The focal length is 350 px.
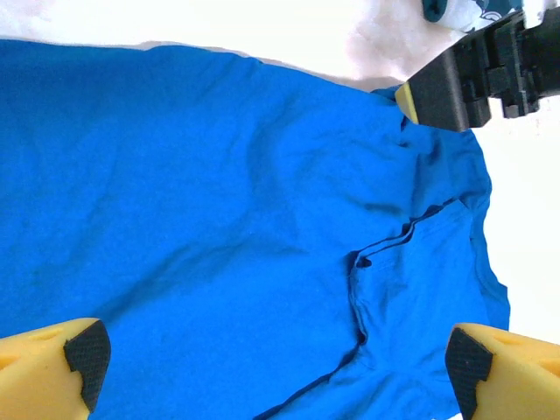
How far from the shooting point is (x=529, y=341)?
78mm

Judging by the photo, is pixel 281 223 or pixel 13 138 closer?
pixel 13 138

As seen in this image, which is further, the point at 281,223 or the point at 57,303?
the point at 281,223

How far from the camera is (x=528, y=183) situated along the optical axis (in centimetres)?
45.3

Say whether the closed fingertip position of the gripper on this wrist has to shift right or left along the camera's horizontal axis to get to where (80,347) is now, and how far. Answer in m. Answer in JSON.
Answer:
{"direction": "left", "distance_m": 0.048}

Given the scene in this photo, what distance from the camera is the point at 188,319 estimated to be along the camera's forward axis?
23.9 centimetres

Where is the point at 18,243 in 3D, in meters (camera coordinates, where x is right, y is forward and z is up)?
(-0.148, 0.197, -0.018)

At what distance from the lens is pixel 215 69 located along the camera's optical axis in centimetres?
25.1

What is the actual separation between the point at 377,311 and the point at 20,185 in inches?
11.33

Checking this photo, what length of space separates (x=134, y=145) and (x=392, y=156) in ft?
0.741

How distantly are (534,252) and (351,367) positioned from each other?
0.330m

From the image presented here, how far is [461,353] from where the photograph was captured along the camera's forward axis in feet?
0.288

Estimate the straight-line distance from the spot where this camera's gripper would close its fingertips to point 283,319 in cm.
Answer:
18.8

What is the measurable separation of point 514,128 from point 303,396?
0.422 meters

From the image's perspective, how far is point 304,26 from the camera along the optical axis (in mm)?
298

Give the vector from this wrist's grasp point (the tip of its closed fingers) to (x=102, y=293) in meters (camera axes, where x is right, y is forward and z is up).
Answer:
(-0.109, 0.122, -0.017)

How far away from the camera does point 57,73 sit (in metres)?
0.208

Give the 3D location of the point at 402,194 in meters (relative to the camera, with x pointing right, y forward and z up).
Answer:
(0.123, 0.331, 0.018)

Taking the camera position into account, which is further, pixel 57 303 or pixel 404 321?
pixel 404 321

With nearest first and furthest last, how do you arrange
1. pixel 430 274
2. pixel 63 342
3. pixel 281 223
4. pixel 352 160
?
pixel 63 342 → pixel 281 223 → pixel 352 160 → pixel 430 274

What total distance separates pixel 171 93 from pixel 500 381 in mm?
236

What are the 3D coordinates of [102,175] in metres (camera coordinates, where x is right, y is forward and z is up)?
(-0.109, 0.218, 0.024)

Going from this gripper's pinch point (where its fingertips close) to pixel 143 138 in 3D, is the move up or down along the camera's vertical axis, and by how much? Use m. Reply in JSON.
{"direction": "up", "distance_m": 0.084}

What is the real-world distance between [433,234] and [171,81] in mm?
281

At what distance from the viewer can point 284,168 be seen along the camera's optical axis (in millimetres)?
276

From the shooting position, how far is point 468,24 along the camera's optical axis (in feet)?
1.258

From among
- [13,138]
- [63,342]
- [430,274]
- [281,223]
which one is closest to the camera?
[63,342]
